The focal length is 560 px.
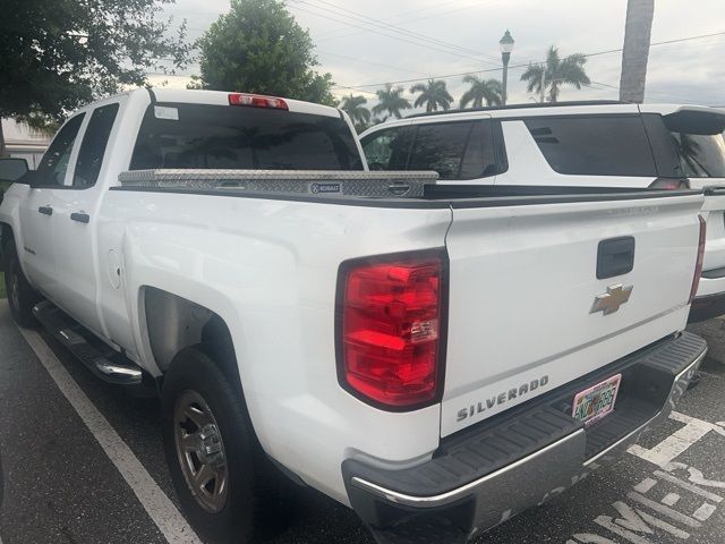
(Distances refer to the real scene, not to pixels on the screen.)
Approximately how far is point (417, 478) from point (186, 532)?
1424 mm

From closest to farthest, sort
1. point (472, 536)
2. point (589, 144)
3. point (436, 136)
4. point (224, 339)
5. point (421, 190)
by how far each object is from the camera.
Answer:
point (472, 536) < point (224, 339) < point (421, 190) < point (589, 144) < point (436, 136)

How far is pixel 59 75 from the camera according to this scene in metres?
10.7

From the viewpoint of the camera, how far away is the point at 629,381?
8.03 feet

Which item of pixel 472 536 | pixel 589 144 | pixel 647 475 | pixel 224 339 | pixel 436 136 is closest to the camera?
pixel 472 536

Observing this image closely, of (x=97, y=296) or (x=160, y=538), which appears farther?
(x=97, y=296)

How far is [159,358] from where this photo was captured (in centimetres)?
280

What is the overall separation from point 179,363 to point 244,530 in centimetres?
73

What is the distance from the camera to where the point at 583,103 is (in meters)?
4.84

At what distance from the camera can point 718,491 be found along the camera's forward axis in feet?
9.34

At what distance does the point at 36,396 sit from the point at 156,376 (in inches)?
62.7

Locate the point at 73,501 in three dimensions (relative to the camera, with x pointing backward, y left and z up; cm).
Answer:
(-268, 140, -111)

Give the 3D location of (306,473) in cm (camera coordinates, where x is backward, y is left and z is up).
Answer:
(-180, 18, -65)

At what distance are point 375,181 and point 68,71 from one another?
10.1m

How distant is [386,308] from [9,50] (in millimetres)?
10834

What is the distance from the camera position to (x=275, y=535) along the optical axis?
7.06 feet

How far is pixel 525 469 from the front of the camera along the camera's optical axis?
1691mm

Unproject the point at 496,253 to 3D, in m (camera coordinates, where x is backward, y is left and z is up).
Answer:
(-1.69, -0.41, 0.06)

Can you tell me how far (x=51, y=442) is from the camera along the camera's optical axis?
324 cm

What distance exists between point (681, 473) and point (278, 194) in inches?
106

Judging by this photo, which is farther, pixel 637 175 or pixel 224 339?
pixel 637 175

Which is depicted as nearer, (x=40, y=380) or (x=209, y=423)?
(x=209, y=423)

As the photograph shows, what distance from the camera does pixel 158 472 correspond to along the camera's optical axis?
296 centimetres
